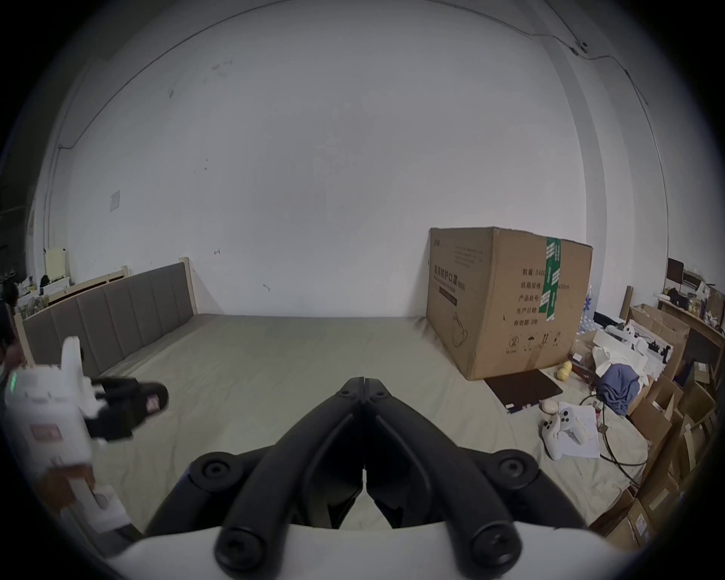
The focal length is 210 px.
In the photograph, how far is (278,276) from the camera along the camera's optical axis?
3.787 ft

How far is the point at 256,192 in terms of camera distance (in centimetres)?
102.8

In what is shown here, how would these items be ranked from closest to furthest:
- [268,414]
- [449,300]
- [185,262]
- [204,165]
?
[268,414] → [449,300] → [204,165] → [185,262]

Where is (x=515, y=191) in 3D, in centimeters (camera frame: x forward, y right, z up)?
(100.6, 93.5, 60.4)

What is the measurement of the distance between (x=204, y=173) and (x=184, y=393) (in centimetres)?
123.8

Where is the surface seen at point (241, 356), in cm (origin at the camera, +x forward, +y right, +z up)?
(75.0, -48.5, -26.3)

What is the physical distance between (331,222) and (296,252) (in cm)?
24.7

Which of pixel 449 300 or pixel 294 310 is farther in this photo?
pixel 294 310

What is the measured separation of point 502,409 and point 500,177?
1.208 meters

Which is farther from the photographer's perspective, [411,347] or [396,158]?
[396,158]

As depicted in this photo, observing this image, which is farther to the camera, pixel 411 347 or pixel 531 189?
pixel 531 189

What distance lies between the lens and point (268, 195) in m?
1.035

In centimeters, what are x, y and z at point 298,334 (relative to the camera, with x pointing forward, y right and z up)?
(97.2, -30.0, -20.7)

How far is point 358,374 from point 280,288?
0.726 m

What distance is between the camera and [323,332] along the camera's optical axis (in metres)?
0.991

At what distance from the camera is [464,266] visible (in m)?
0.708

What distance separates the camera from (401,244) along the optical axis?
111.4 centimetres

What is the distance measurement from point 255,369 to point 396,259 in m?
0.857

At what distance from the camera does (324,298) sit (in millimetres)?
1186

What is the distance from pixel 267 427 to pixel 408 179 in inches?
47.10

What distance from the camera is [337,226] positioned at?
1088 millimetres

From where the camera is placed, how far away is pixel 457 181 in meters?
1.012

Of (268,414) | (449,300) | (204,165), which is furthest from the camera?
(204,165)
